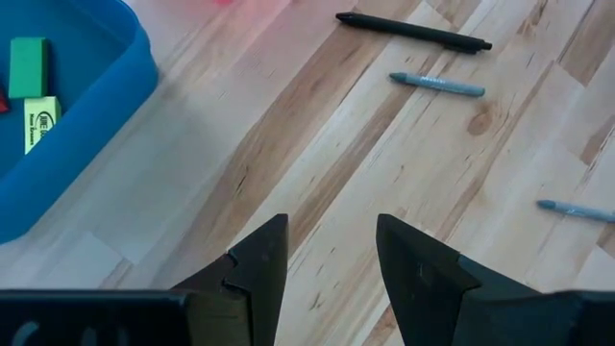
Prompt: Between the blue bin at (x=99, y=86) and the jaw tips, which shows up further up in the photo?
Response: The blue bin at (x=99, y=86).

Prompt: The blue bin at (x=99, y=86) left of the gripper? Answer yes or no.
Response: Yes.

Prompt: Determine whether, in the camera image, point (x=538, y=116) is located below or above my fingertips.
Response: Above.

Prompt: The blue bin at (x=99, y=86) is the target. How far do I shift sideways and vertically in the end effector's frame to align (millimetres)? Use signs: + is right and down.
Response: -130, -43

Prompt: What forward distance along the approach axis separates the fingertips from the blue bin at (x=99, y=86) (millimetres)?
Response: 85

